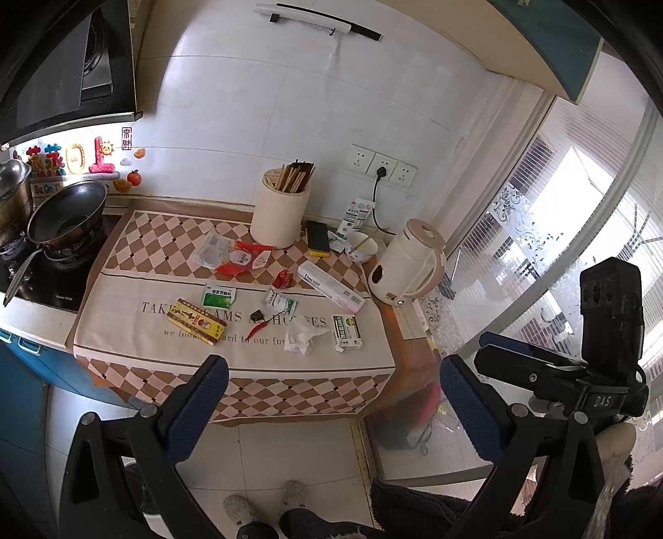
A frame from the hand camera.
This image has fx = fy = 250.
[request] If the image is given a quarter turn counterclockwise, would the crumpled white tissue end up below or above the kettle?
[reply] below
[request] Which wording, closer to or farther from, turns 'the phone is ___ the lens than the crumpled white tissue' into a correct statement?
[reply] farther from
